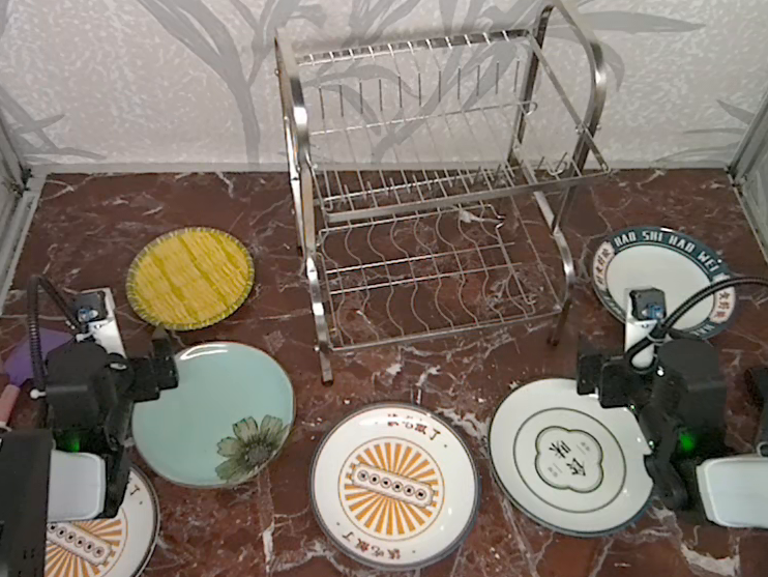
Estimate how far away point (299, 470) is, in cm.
92.2
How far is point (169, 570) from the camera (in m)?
0.846
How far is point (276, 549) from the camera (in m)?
0.860
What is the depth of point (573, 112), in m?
0.842
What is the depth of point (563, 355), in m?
1.024
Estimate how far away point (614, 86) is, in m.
1.179
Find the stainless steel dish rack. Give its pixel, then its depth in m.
(431, 201), 0.759 m
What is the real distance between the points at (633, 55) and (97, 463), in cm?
91.6
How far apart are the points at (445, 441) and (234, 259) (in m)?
0.399
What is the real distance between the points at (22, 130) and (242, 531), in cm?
73.4
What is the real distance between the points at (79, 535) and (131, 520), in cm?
5.9
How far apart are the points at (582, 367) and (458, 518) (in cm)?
22.5
